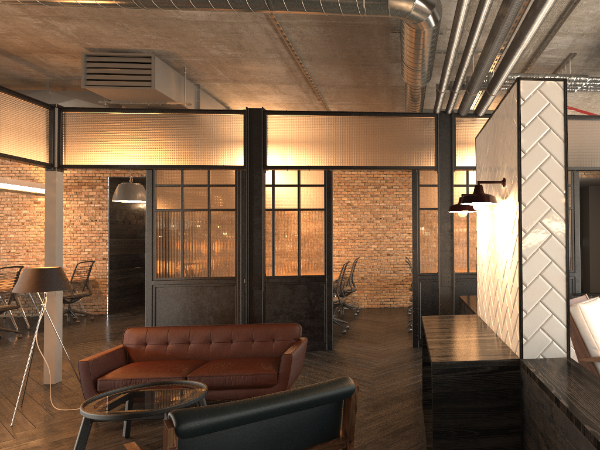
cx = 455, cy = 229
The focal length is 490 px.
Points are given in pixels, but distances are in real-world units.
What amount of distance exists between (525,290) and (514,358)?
316 mm

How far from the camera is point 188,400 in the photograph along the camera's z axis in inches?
122

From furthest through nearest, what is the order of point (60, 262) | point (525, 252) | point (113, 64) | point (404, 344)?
point (404, 344) > point (60, 262) > point (113, 64) > point (525, 252)

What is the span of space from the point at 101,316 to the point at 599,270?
10.6m

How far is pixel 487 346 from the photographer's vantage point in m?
2.48

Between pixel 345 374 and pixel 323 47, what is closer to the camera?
pixel 323 47

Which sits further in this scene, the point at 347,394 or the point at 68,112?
the point at 68,112

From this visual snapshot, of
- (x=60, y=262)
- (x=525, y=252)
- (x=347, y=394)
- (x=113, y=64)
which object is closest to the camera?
(x=347, y=394)

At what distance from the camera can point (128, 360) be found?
13.8 ft

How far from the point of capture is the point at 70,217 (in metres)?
9.30

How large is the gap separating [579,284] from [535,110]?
4558 mm

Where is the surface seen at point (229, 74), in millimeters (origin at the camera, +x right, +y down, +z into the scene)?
(-2325, -1605, 5022)

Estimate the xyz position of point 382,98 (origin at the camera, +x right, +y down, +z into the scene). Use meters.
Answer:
(-0.89, -1.60, 5.96)

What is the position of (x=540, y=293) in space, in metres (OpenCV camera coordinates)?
(0.39, 0.29, 2.23)

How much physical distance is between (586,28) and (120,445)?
463 centimetres

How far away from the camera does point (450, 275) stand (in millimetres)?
5219

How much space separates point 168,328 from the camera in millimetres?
4279

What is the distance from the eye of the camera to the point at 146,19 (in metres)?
3.77

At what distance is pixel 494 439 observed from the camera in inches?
86.6

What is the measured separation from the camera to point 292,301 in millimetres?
6075

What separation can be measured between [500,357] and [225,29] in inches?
137

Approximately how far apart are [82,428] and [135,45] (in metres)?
3.16
